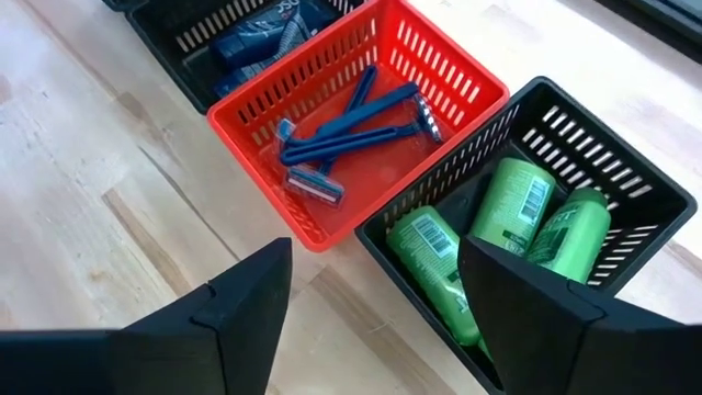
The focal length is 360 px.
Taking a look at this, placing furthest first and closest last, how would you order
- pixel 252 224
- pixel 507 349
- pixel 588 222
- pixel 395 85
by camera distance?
pixel 395 85
pixel 252 224
pixel 588 222
pixel 507 349

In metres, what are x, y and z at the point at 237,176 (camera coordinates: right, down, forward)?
(-0.083, -0.016, 0.264)

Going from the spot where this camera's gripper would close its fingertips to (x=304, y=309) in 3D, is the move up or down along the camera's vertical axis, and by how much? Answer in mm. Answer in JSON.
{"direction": "down", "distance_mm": 54}

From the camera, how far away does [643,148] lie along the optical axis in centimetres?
25.9

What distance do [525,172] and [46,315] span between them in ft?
1.078

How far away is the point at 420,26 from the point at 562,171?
0.137m

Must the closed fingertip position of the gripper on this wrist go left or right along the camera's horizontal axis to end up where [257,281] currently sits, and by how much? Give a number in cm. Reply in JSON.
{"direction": "left", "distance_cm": 3.0}

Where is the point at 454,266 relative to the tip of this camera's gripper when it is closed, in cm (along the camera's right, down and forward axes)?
(4.7, 1.9, 8.7)

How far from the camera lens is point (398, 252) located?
0.719ft

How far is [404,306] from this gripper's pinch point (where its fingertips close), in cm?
13.3

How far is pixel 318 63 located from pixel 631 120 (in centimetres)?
23.6

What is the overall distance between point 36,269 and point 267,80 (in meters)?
0.208

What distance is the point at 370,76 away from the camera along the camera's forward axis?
27.4cm

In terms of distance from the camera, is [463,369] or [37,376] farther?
[463,369]

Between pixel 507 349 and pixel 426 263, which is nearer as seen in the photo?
pixel 507 349

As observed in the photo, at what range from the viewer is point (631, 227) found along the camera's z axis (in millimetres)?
212

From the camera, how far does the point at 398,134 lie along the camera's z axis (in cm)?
25.7

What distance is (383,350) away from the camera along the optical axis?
222 millimetres

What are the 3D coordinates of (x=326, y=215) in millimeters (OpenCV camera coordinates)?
(-17, 12, 248)

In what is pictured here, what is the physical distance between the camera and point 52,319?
0.771 feet

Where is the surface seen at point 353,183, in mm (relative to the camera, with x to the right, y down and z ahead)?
(2, -10, 254)

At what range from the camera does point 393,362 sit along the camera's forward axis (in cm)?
22.0

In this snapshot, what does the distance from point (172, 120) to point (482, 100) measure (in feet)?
0.756

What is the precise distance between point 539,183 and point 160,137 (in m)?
0.274

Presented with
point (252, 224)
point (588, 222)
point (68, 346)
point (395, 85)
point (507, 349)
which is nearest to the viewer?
point (68, 346)

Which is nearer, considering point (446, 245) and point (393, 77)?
point (446, 245)

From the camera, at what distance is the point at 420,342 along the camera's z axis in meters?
0.223
